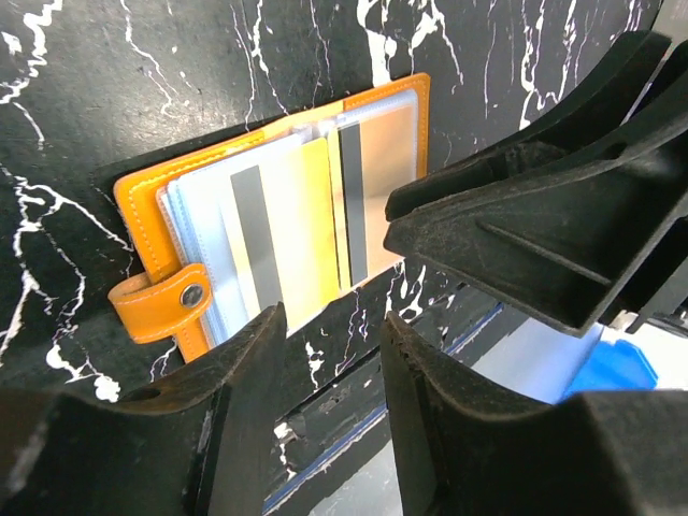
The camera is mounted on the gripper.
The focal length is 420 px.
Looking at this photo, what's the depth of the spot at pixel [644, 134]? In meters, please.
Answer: 0.12 meters.
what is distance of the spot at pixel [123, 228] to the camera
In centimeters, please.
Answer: 15 centimeters.
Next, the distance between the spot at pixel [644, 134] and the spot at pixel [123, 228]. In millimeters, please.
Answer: 170 millimeters.
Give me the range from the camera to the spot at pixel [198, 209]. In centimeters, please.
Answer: 15 centimeters.
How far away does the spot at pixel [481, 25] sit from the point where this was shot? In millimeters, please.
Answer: 226 millimeters.
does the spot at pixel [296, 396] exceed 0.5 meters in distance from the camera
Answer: No.
